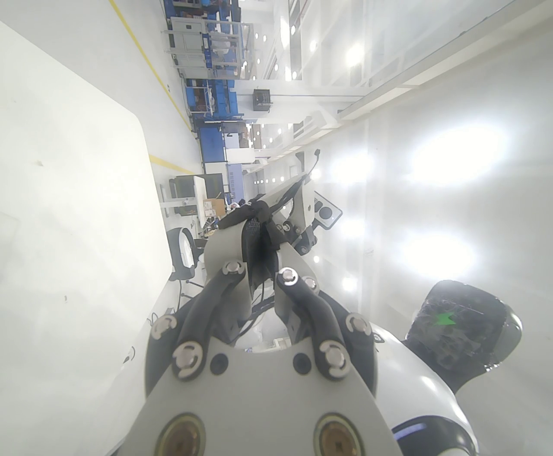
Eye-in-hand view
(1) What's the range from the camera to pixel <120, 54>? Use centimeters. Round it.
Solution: 192 cm
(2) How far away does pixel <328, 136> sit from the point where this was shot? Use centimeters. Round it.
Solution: 591 cm
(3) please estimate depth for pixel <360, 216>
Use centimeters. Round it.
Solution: 488 cm
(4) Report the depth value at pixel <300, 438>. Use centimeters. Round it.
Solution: 5 cm
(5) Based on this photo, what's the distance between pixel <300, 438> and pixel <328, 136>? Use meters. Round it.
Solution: 6.78 m
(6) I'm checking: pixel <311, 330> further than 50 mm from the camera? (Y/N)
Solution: Y
